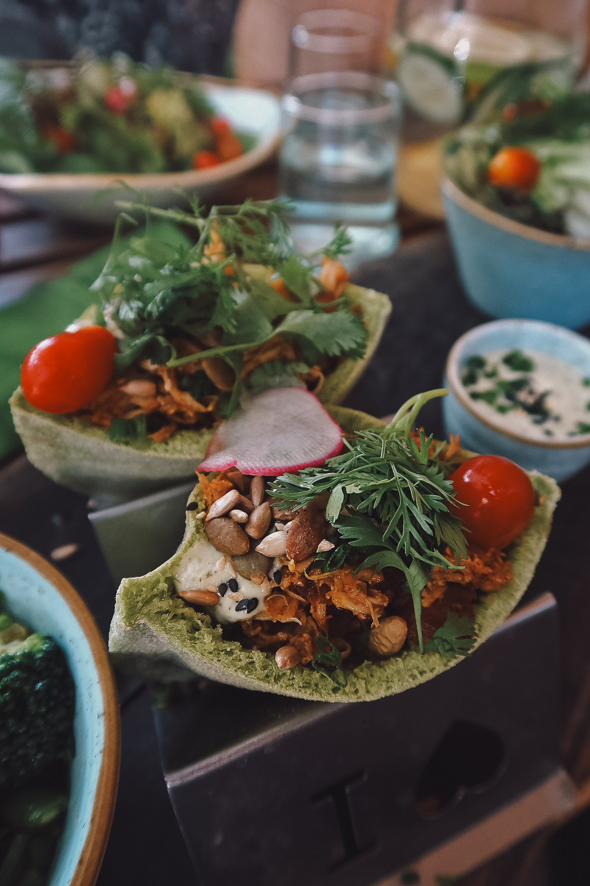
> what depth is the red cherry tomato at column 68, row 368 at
Approx. 20.6 centimeters
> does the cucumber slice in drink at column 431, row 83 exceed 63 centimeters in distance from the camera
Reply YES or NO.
NO
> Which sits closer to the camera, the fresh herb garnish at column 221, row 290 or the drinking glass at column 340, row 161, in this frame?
The fresh herb garnish
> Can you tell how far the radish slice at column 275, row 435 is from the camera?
Approx. 20.9 centimeters
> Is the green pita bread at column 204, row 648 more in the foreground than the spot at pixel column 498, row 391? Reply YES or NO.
YES
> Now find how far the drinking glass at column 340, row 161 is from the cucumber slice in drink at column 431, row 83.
Approx. 7.1 centimeters
